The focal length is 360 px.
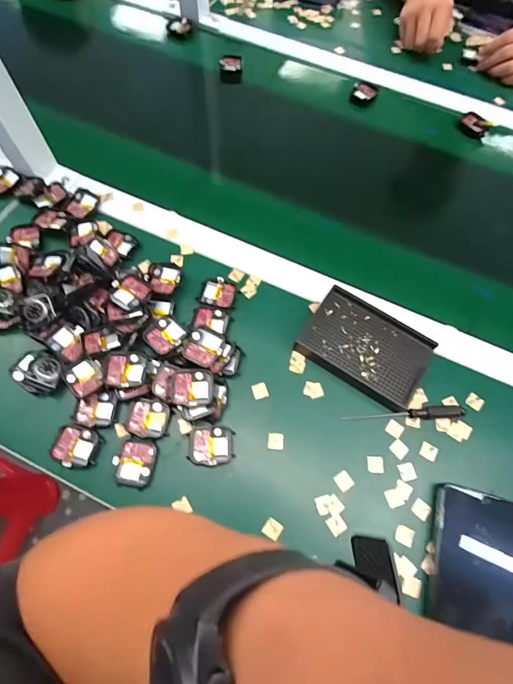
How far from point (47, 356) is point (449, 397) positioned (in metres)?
0.45

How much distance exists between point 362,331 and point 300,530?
220mm

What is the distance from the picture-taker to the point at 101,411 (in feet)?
1.24

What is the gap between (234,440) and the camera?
37.7 cm

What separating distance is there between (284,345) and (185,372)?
0.12 metres

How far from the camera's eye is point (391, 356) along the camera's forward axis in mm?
402

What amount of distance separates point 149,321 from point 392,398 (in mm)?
278

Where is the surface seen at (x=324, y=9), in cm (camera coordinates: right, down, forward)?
(13.4, -65.5, 70.4)

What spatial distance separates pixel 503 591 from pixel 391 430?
0.17 m

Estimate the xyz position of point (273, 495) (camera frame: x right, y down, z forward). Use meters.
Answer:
(0.017, 0.154, 0.360)

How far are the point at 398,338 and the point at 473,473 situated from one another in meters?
0.16

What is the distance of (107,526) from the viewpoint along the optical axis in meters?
0.19

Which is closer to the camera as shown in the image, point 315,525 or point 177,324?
point 315,525

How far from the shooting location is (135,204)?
1.591ft

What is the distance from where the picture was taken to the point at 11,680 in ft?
0.51

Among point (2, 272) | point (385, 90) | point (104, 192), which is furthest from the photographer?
point (385, 90)

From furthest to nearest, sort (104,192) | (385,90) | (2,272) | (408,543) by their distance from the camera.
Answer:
(385,90), (104,192), (2,272), (408,543)

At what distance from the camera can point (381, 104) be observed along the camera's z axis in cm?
60.5

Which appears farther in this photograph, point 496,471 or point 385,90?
point 385,90

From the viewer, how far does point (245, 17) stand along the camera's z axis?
0.68 m

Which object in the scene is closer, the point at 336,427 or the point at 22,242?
the point at 336,427

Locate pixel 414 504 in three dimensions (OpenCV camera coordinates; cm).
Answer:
(15.8, 16.3, 35.7)

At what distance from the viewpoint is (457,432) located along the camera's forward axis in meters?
0.39
